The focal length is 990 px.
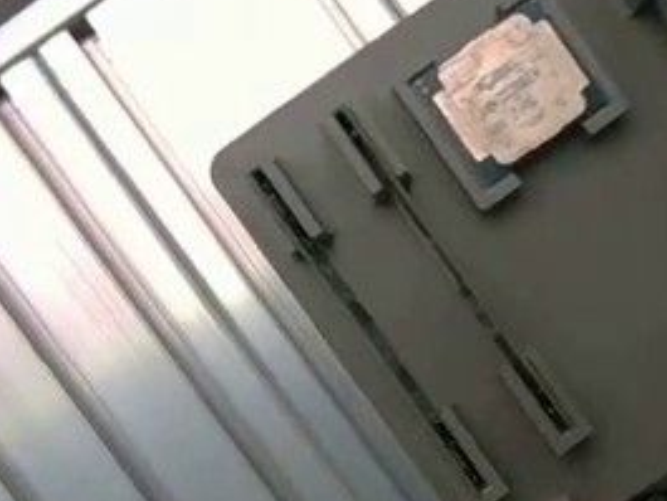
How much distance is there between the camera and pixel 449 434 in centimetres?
33.9

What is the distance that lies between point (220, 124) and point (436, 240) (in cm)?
9.2

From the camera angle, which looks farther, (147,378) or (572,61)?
(147,378)

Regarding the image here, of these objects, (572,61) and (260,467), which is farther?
(260,467)

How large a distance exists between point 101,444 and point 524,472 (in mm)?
157

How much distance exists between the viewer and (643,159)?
353 millimetres

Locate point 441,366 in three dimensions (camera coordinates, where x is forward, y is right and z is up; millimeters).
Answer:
(356, 39, -42)

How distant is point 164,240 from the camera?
38.2 cm

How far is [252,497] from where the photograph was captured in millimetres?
371

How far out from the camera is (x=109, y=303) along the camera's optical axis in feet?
1.255

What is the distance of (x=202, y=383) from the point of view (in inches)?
14.82

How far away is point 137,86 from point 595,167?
17.2 cm

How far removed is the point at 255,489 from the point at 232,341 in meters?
0.056

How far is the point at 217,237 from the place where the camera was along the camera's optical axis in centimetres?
37.9

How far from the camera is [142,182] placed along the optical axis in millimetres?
384

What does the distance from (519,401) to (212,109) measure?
15.7 cm

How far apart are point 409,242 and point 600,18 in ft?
0.352

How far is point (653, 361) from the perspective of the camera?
0.348 m

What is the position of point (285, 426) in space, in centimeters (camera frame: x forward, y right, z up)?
(37.1, -1.7, -6.6)

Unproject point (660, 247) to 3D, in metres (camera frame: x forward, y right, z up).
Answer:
(0.351, 0.119, 0.001)

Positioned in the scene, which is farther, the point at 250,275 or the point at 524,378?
the point at 250,275
